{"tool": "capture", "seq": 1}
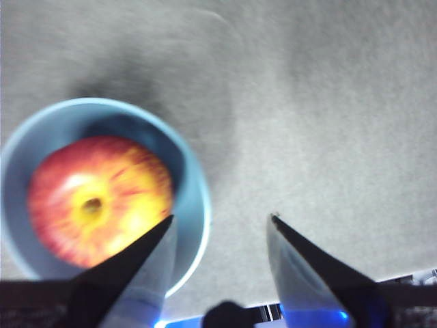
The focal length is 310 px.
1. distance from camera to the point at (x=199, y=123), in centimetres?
21.4
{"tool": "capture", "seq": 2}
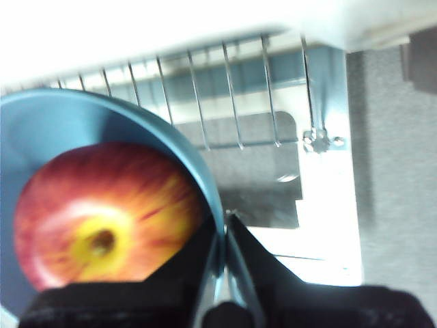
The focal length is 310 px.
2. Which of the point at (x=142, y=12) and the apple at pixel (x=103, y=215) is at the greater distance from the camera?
point at (x=142, y=12)
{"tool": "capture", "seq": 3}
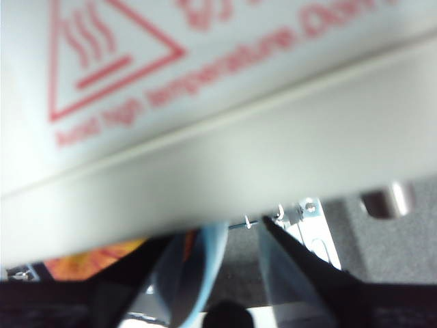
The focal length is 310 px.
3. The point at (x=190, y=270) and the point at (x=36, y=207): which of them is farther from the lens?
point at (x=190, y=270)
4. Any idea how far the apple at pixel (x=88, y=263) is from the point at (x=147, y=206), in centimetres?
8.2
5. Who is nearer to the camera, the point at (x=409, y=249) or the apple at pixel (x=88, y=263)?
apple at pixel (x=88, y=263)
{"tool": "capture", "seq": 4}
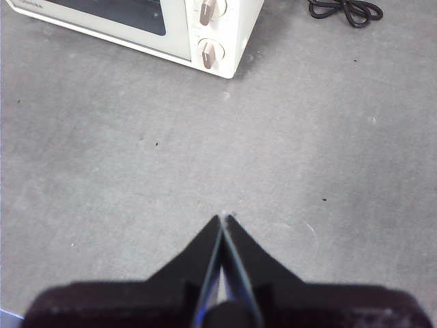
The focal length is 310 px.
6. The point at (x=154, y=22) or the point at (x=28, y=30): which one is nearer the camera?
point at (x=154, y=22)
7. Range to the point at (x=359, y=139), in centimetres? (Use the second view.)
23.2
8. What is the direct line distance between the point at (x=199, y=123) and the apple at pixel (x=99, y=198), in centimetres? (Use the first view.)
8.3
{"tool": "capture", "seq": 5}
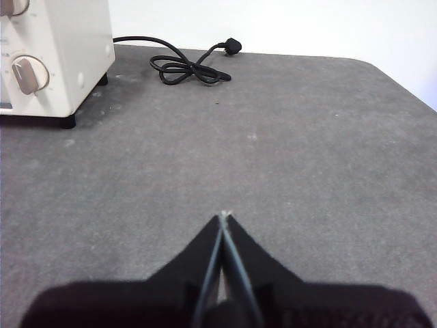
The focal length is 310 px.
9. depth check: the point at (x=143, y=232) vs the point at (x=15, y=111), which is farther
point at (x=15, y=111)
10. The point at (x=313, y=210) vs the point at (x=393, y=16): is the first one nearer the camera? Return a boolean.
True
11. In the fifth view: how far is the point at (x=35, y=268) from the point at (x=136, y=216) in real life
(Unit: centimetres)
8.4
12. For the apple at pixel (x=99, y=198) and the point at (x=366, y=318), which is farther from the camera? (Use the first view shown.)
apple at pixel (x=99, y=198)
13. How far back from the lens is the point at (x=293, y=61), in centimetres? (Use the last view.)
70.0
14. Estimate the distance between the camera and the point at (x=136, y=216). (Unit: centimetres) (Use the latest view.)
28.0
